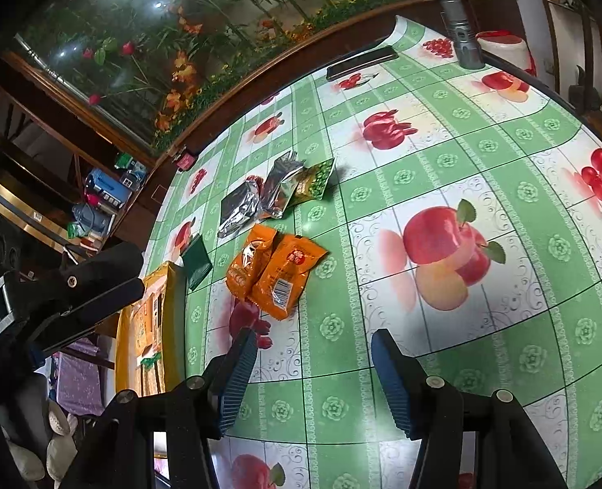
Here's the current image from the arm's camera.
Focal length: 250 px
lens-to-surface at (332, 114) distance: 14.6in
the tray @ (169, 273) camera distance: 13.7in
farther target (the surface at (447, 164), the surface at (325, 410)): the surface at (447, 164)
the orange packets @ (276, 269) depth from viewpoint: 9.2in
